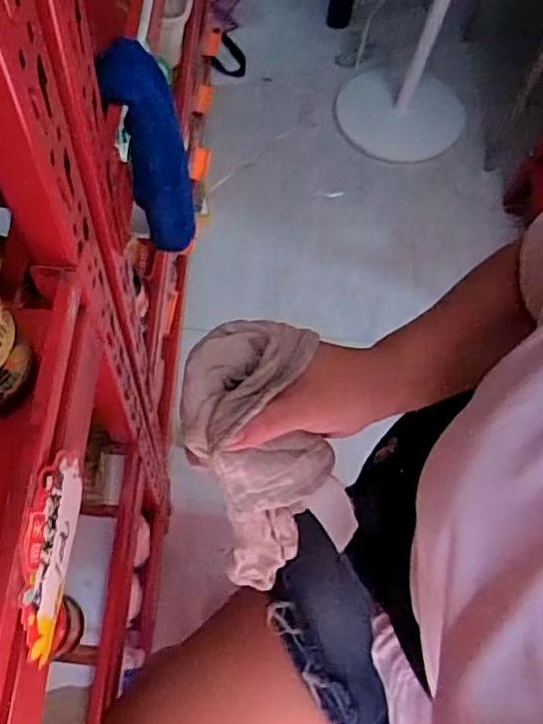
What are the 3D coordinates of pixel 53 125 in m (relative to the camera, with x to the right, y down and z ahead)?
(-0.118, -0.126, 0.306)

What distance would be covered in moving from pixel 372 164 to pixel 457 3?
1.785 feet

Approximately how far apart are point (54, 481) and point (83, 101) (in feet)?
0.741

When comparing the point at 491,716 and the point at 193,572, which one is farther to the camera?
the point at 193,572

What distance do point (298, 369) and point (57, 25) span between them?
0.714 feet

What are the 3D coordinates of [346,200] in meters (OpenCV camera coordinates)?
(0.176, -0.424, 1.636)

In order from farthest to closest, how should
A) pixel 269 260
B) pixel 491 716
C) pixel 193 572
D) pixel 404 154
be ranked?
pixel 404 154 > pixel 269 260 > pixel 193 572 > pixel 491 716

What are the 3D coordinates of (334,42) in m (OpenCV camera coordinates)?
(0.179, -1.032, 2.015)

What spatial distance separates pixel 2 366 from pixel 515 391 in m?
0.268

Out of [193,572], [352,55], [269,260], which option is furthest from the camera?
[352,55]

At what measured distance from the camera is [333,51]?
2.003 meters

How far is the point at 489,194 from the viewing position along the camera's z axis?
176.8cm

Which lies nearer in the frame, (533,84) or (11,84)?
(11,84)

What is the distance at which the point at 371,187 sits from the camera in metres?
1.679

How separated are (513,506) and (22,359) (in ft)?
0.882

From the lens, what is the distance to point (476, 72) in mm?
1913

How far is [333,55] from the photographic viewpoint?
198.7cm

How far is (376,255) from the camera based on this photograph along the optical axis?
1.609 m

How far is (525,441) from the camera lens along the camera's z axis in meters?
0.299

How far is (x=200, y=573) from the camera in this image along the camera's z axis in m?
1.097

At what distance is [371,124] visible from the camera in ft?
5.702

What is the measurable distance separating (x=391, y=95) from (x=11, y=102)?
1704 millimetres

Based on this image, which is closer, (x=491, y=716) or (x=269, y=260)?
(x=491, y=716)
